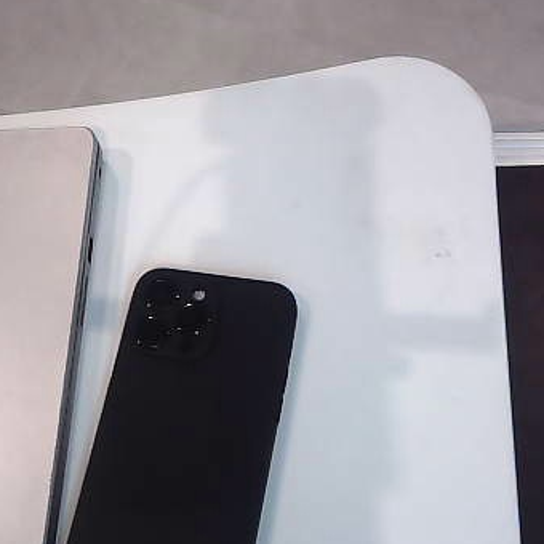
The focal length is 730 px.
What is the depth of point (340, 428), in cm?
32.3
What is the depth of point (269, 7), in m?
1.26
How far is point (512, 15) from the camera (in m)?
1.17
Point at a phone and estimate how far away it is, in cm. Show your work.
Location: (168, 511)
Opposite edges: (96, 435), (268, 473)
Size in pixels = sqrt((268 - 96)^2 + (473 - 435)^2) = 176 px
Real size: about 7.6 cm
Depth = focal length * real size / size in pixels = 730 * 7.6 / 176 = 31.5 cm
